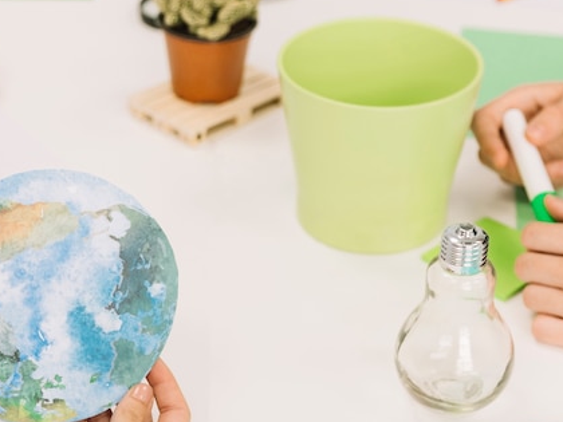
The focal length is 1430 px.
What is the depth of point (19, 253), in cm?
76.9
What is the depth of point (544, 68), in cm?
108.4
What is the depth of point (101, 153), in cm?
103.4
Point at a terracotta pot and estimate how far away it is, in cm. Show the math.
Position in the image: (208, 64)
Opposite edges: (170, 74), (245, 54)
Size in the image = sqrt((245 - 170)**2 + (74 - 54)**2) = 78 px
True size ~ 5.7 cm
Distance from the camera = focal length * true size / size in the image = 1430 * 5.7 / 78 = 104.5 cm
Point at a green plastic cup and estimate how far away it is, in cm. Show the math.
Position in the image: (376, 127)
Opposite edges: (365, 251), (386, 20)
Size in the image = sqrt((386 - 365)**2 + (251 - 20)**2) = 232 px
True size ~ 15.1 cm
Distance from the camera = focal length * true size / size in the image = 1430 * 15.1 / 232 = 93.1 cm
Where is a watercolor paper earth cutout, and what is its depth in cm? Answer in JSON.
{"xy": [48, 298], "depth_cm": 76.8}
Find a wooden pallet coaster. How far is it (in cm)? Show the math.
Position in the image: (205, 113)
Opposite edges: (133, 113), (279, 95)
Size in the image = sqrt((279 - 133)**2 + (113 - 95)**2) = 147 px
True size ~ 10.9 cm
Distance from the camera = focal length * true size / size in the image = 1430 * 10.9 / 147 = 106.0 cm
